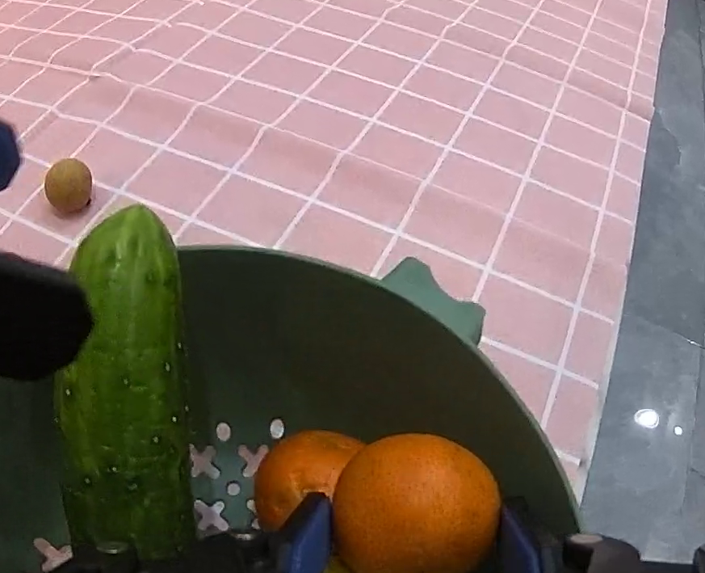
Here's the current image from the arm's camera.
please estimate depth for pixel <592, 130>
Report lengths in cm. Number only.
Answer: 35.8
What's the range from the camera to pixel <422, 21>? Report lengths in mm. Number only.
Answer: 420
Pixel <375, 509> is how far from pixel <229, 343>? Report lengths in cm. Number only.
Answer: 8.6
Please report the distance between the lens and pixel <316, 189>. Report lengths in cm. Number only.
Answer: 30.3
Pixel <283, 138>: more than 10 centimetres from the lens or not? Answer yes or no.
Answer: yes
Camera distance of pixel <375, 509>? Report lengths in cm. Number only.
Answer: 12.6
